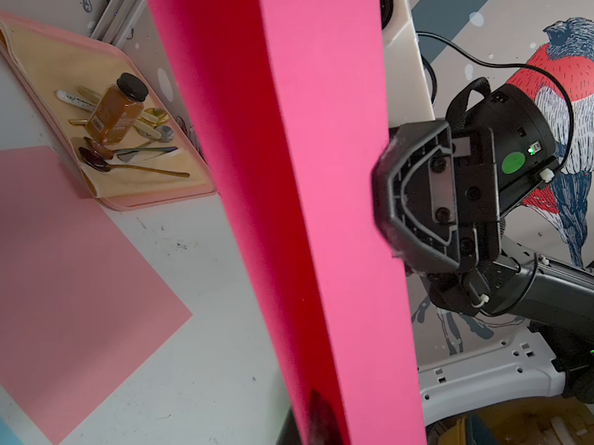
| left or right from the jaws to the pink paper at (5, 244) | left |
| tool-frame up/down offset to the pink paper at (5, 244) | 4 inches down |
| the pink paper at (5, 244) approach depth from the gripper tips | 10 inches |
